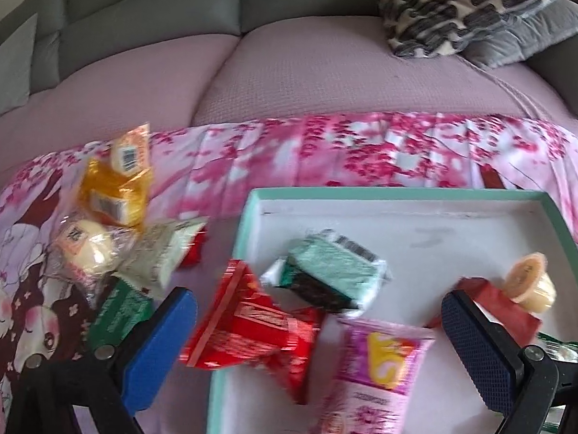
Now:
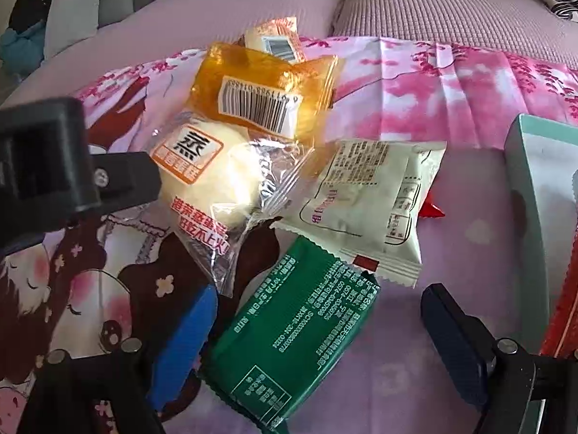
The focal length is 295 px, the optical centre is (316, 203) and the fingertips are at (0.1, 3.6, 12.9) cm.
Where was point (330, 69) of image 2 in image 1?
[146, 178]
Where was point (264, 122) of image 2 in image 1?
[113, 216]
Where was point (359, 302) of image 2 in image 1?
[137, 308]
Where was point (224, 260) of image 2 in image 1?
[93, 293]
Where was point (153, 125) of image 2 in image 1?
[64, 213]
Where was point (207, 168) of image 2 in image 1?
[82, 247]
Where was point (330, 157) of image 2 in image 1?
[143, 235]
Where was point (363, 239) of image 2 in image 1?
[144, 279]
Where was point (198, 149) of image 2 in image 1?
[78, 236]
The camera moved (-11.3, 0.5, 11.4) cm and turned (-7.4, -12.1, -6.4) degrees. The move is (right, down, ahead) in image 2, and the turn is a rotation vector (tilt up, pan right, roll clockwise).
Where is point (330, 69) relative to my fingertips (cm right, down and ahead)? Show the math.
Same point in image 1: (146, 178)
Lens distortion: too large to triangulate
Estimated depth ≈ 16.3 cm
Right of the camera ≈ 0.8 cm
Down from the camera ≈ -8.0 cm
From the fingertips = (right, down, depth) - fingertips = (0.8, -8.0, 16.3) - (0.1, 3.6, 12.9) = (0.7, -11.6, 3.4) cm
Between the fingers? no
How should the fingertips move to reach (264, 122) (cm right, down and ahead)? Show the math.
Same point in image 1: (113, 216)
Lens distortion: too large to triangulate
Estimated depth ≈ 15.6 cm
Right of the camera ≈ -2.9 cm
Down from the camera ≈ -4.5 cm
From the fingertips = (right, down, depth) - fingertips = (-2.9, -4.5, 15.6) - (0.1, 3.6, 12.9) = (-3.0, -8.1, 2.7) cm
Between the fingers? no
